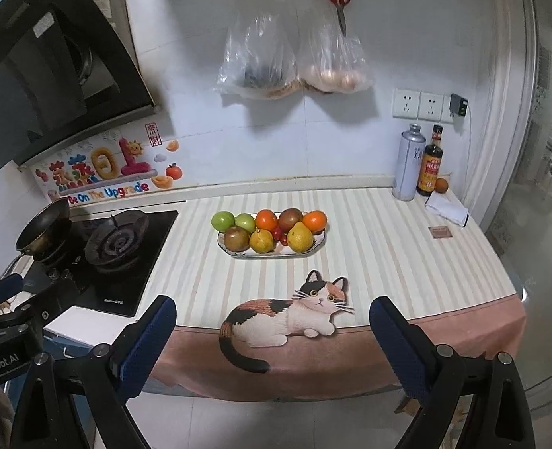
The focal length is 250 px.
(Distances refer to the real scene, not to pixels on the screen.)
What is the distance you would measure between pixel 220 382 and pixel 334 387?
0.816ft

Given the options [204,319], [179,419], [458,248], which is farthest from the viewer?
[179,419]

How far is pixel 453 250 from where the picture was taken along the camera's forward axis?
548 millimetres

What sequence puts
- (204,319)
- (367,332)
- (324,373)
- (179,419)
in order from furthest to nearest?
(179,419) > (204,319) > (367,332) > (324,373)

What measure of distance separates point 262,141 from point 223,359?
0.586 m

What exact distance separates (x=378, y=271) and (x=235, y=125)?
55.0cm

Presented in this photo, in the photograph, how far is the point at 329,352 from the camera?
16.19 inches

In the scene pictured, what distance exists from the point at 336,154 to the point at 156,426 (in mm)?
1462

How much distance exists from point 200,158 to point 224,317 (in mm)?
498

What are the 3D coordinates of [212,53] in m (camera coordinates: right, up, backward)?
(-0.164, 0.450, -0.515)

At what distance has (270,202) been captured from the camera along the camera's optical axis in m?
0.774

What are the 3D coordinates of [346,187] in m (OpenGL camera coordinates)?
(0.236, 0.123, -0.790)

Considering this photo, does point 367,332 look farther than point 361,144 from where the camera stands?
No

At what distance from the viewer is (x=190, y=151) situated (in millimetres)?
723

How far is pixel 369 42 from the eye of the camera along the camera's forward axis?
1.576 feet

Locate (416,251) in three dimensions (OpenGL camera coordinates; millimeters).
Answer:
(364, -70, -563)

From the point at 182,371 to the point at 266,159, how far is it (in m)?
0.624

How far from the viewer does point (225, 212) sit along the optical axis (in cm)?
63.3

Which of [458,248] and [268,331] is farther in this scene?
[458,248]

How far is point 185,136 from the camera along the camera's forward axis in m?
0.688

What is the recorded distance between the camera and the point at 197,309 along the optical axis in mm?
507

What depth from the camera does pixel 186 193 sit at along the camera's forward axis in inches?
32.19

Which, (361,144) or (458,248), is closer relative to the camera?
(458,248)
